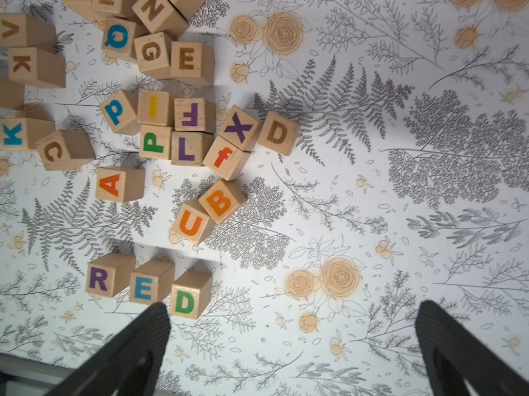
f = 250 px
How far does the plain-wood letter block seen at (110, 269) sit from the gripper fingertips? Roughly 236 mm.
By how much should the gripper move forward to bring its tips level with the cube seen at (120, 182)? Roughly 149 mm.
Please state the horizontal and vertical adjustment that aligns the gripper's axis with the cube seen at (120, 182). 163 mm left, then 30 mm down.
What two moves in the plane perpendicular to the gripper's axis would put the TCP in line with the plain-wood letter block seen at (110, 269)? 177 mm left, then 103 mm down.
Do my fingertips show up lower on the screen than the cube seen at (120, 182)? Yes.
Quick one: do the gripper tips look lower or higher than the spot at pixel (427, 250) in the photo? Lower.
